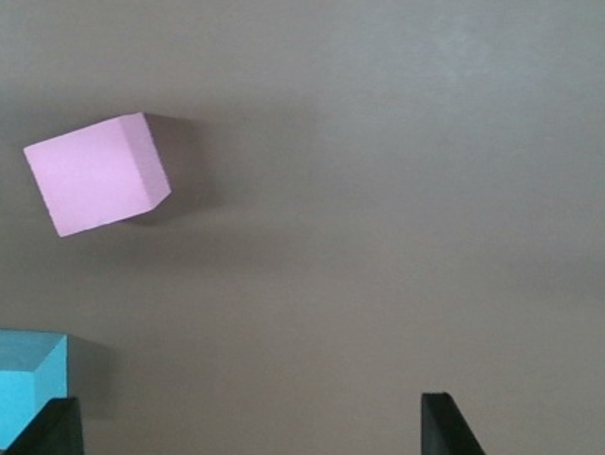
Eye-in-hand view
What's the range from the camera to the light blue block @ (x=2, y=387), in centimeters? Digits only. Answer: 37.5
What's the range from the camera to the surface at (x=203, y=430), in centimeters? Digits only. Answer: 45.1
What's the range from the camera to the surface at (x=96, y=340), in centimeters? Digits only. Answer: 43.2
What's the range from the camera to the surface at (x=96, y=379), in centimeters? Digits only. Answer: 44.0
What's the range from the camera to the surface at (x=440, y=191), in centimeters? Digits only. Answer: 40.8
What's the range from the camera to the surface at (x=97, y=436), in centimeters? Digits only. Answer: 45.2
